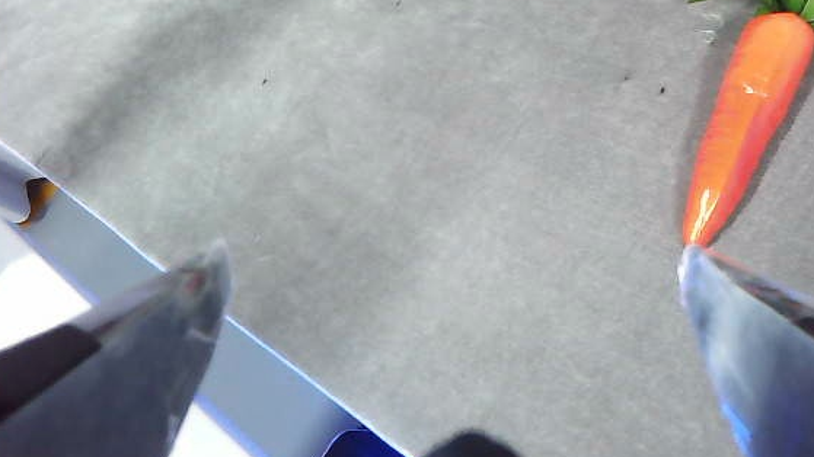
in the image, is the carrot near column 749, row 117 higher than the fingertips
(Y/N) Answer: Y.
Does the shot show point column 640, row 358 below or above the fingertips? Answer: In the shot, point column 640, row 358 is below the fingertips.
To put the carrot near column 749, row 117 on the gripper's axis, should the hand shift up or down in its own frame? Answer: Move the gripper down.
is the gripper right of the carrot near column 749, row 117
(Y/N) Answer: N
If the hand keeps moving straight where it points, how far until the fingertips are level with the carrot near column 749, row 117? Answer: 21.1cm along the approach axis.
